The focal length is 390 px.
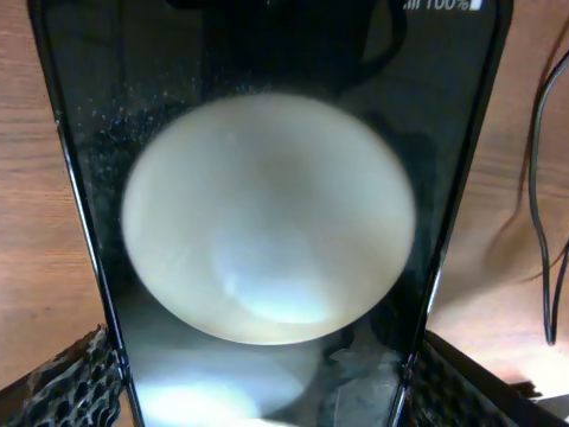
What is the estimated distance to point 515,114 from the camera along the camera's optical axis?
0.876ft

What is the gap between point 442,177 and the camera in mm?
72

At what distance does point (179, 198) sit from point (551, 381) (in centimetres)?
73.3

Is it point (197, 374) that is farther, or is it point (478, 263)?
point (478, 263)

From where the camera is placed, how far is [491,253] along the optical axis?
35.4 centimetres

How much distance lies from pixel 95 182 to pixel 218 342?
0.045 metres

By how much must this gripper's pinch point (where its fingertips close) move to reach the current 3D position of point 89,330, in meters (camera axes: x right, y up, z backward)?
(-0.134, -0.049, -0.172)

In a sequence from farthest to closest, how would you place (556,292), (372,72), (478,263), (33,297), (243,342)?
(556,292) > (478,263) > (33,297) > (243,342) > (372,72)

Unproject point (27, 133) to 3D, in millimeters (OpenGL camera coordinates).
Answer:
(-126, 39, -183)

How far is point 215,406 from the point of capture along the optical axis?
9.8cm

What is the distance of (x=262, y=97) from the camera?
6.4 centimetres

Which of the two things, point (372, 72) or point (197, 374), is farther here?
point (197, 374)

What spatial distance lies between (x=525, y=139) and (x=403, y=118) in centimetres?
27.0

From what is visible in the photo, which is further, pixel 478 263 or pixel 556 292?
pixel 556 292

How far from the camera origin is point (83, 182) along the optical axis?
68 mm

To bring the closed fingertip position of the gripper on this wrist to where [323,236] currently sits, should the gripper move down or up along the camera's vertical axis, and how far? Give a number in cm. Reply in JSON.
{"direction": "up", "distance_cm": 2.9}

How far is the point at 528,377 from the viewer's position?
56.5cm

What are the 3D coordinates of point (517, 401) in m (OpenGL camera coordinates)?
(0.038, -0.031, -0.063)

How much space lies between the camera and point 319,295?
8.2cm

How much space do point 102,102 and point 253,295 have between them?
1.83 inches

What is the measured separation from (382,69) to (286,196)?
1.06 inches

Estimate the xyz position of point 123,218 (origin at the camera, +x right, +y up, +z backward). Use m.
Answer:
(-0.030, -0.001, -0.072)

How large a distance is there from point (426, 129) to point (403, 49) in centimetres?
1.4

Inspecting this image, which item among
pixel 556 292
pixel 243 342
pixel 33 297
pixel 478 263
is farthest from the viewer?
pixel 556 292

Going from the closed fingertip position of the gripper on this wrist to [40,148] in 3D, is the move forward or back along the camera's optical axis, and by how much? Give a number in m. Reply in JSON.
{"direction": "forward", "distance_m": 0.094}

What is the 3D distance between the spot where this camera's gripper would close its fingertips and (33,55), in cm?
16.6

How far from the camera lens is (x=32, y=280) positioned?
0.758ft
